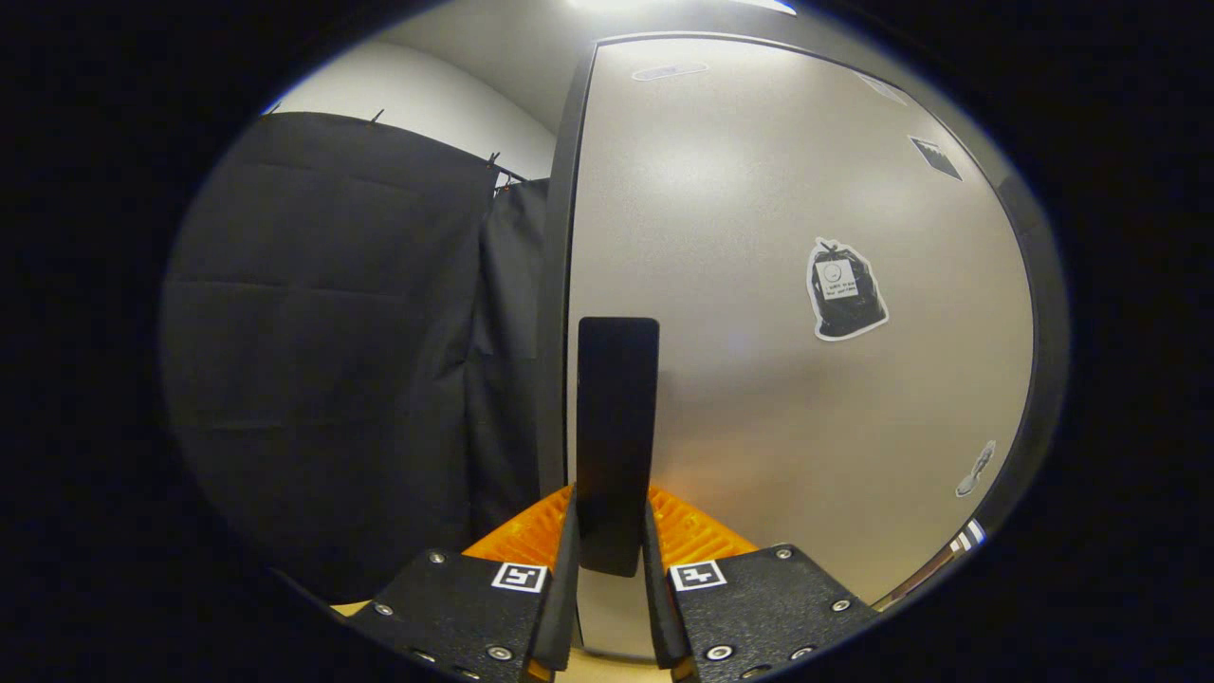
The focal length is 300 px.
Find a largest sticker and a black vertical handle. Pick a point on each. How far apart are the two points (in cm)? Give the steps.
Largest sticker: at (840, 281), depth ~ 11.2 cm
Black vertical handle: at (617, 340), depth ~ 10.8 cm
Offset in the image plane ~ 11.4 cm
Depth offset = 11.2 - 10.8 = 0.4 cm
Straight-line distance = sqrt(offset in the image plane**2 + depth offset**2) = sqrt(11.4**2 + 0.4**2) = 11.4 cm
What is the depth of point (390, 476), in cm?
53.3
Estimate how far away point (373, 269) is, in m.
0.51
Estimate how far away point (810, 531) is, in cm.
11.3
